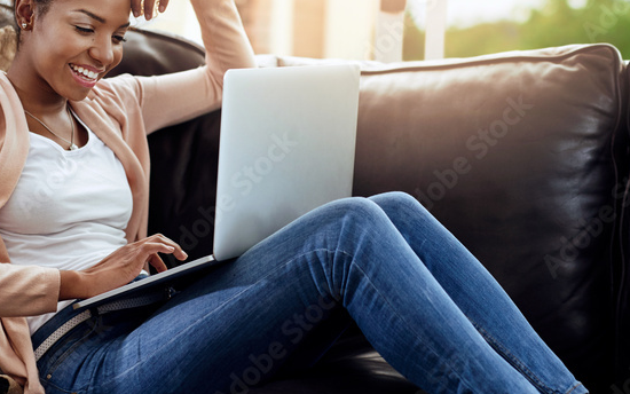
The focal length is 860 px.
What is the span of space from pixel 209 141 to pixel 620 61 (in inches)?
31.3

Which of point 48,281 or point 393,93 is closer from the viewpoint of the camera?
point 48,281

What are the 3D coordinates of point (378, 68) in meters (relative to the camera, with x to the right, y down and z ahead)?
(0.13, -0.26, 1.72)

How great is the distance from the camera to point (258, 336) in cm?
118

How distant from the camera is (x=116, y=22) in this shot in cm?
137

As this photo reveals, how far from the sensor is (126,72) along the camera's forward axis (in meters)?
1.76

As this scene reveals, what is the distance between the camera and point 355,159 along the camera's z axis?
160 cm

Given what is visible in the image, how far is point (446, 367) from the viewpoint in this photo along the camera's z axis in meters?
1.07

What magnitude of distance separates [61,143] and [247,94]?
17.2 inches

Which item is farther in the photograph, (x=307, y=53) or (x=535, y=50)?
(x=307, y=53)

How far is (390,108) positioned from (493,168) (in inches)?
9.3

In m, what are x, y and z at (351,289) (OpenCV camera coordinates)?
(0.05, 0.12, 1.14)

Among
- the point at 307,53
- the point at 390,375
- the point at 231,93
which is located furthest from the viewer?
the point at 307,53

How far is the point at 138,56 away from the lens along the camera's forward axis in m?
1.75

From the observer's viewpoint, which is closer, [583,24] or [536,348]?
[536,348]

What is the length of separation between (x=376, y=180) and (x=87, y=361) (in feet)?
2.00

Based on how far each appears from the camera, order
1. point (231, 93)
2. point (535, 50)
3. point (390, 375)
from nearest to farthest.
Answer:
point (231, 93) < point (390, 375) < point (535, 50)

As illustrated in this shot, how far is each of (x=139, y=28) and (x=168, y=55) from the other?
0.29ft

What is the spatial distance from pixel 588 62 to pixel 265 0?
140 inches

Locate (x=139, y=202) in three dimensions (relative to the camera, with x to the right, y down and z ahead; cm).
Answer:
(-31, 1, 151)

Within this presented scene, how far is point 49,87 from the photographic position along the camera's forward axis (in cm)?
140

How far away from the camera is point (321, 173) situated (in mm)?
1277

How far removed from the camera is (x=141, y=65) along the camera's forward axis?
1.75 metres
